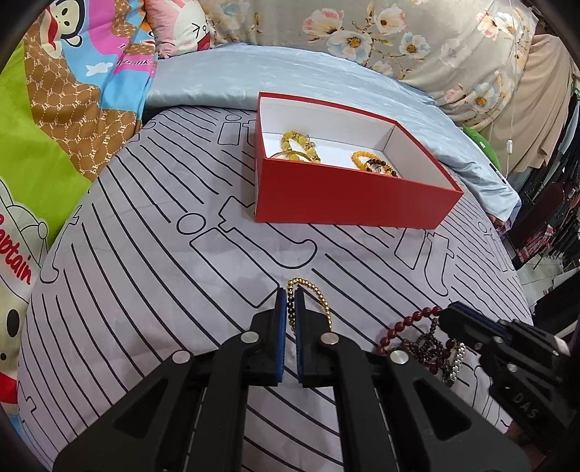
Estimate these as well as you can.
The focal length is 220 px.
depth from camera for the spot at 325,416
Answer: about 110 mm
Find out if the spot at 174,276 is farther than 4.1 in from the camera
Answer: yes
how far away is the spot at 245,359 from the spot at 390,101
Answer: about 763 mm
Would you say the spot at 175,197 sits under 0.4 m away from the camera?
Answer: yes
